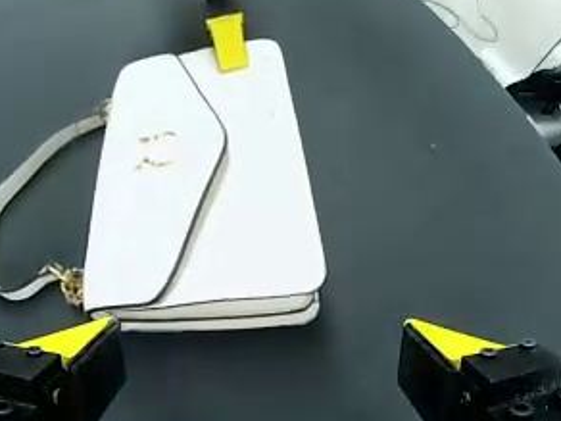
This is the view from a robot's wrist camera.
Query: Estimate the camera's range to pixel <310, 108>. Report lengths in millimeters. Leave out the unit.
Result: 351
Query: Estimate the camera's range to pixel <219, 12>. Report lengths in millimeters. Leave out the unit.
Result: 273
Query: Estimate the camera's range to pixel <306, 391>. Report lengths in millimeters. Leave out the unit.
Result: 227
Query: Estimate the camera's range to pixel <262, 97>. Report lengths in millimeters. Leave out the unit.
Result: 274
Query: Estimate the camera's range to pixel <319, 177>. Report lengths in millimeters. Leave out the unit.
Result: 312
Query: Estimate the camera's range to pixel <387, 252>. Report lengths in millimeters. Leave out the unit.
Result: 279
